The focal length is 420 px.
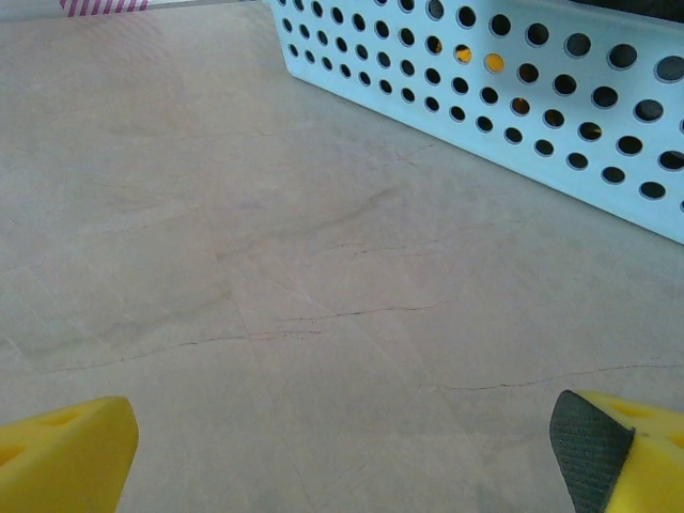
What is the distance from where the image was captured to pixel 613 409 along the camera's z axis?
0.255 feet

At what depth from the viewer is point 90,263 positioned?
204 mm

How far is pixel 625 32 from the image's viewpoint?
132 mm

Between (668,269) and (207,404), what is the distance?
0.19m

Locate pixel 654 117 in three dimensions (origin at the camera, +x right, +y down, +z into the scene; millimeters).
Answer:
(112, -50, 146)

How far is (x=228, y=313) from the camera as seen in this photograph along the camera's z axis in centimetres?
17.8

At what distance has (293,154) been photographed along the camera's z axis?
0.24 metres

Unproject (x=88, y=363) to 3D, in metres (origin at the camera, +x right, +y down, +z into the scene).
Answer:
(-0.102, 0.043, 0.170)

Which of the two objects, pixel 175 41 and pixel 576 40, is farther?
pixel 175 41

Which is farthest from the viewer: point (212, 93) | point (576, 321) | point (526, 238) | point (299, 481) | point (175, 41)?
point (175, 41)

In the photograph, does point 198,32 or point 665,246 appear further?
point 198,32

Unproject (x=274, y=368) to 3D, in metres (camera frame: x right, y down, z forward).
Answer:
(-0.024, 0.042, 0.161)

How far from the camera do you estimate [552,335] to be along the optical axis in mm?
157

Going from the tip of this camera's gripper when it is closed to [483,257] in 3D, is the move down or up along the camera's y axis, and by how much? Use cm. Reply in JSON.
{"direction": "up", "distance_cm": 3.5}

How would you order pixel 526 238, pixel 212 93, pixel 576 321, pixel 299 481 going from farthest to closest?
pixel 212 93 → pixel 526 238 → pixel 576 321 → pixel 299 481

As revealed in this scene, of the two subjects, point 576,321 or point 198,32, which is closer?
point 576,321

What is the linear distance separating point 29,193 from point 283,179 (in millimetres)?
151

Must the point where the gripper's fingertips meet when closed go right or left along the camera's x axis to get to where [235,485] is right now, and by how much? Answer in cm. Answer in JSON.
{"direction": "left", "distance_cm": 3.5}

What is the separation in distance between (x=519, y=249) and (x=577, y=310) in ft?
0.11

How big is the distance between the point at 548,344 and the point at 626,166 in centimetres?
7.7

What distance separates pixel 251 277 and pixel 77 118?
202mm

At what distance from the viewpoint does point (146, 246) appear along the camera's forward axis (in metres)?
0.21

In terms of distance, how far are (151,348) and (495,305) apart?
0.462 feet

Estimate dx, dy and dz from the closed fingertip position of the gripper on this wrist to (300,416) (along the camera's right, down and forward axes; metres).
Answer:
(-0.014, 0.021, 0.056)

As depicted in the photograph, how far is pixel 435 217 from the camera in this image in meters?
0.20

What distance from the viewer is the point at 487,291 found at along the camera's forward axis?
171 mm

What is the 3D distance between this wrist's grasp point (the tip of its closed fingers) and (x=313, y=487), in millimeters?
58
